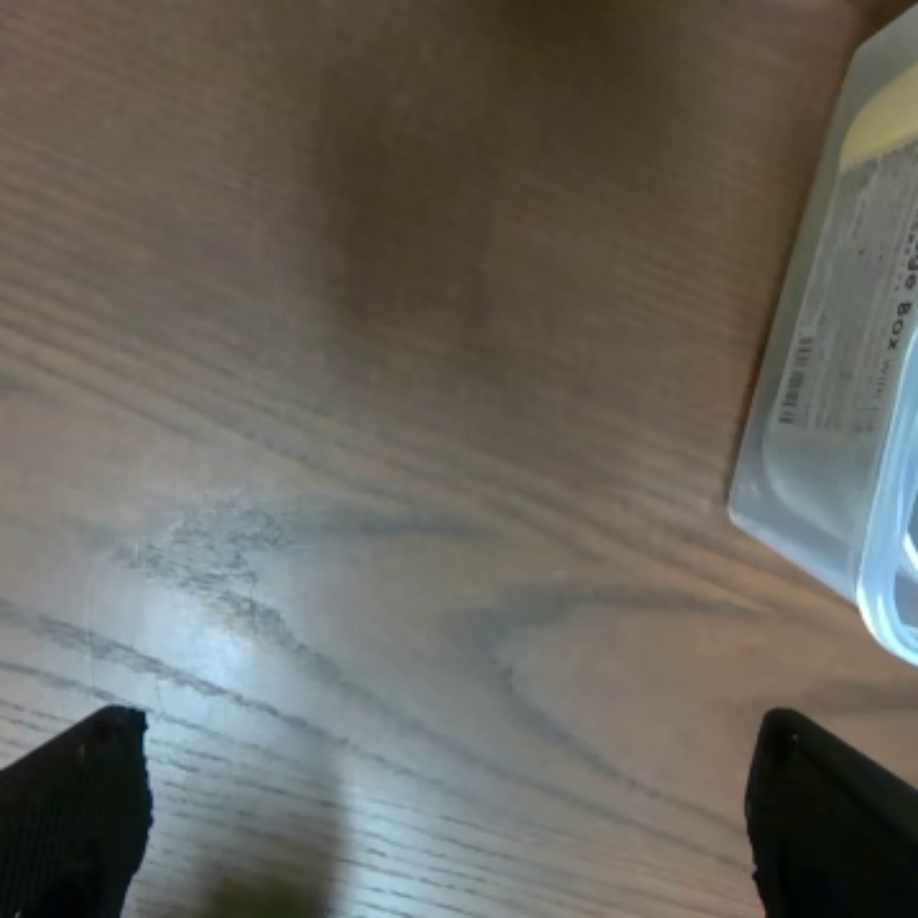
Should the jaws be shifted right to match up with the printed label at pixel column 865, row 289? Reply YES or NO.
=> YES
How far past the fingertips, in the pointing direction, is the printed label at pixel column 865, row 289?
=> 13.5 cm
